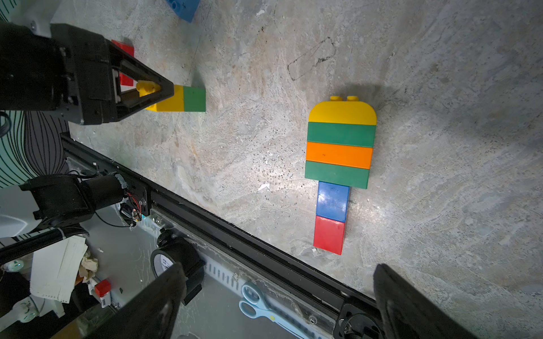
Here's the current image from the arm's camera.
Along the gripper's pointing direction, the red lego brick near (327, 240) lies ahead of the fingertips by 0.10m.
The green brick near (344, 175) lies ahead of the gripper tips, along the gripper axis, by 0.11m.
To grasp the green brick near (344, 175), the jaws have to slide right.
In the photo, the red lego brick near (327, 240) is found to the right of the gripper.
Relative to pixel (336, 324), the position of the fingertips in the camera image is higher.
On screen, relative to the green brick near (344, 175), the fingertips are lower.
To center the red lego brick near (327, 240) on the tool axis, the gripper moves 0.06m to the right and 0.08m down.
